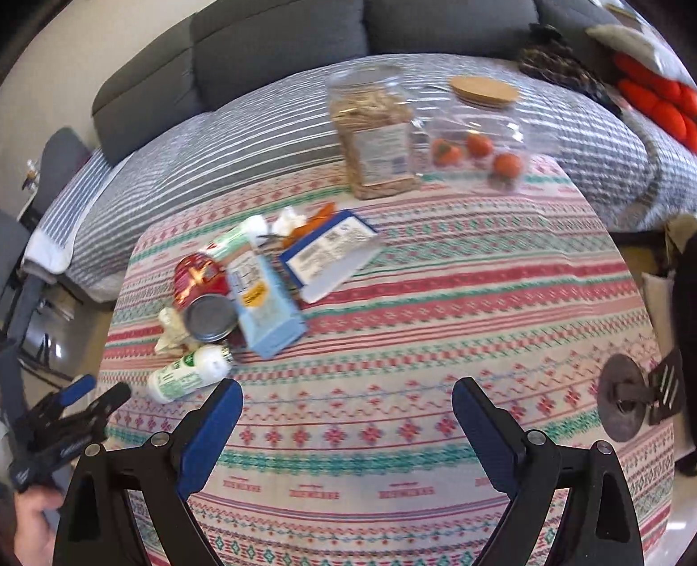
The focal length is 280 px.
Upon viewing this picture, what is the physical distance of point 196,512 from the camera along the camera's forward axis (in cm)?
16.4

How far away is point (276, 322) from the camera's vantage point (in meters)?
0.22

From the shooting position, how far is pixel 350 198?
1.096 ft

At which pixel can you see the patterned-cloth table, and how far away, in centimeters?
(391, 348), 22.0 centimeters

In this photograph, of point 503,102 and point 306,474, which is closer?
point 306,474

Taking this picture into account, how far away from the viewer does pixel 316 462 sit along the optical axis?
17.9 cm

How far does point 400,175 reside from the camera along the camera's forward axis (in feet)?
0.98

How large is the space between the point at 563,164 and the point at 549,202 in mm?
167

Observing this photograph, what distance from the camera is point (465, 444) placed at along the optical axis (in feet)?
0.54

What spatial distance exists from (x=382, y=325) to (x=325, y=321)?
52 mm

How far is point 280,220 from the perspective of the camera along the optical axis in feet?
1.02

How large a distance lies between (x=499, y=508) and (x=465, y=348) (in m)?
0.14

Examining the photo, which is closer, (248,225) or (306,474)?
(306,474)

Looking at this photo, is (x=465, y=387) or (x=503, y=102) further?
(x=503, y=102)

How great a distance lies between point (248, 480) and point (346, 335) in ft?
0.52

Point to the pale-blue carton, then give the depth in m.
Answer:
[266, 313], 0.229 m

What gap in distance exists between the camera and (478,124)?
0.24 m

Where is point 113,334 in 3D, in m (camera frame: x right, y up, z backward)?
(-0.381, -0.073, -0.319)

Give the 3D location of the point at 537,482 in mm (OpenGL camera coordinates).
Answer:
(50, -50, -44)
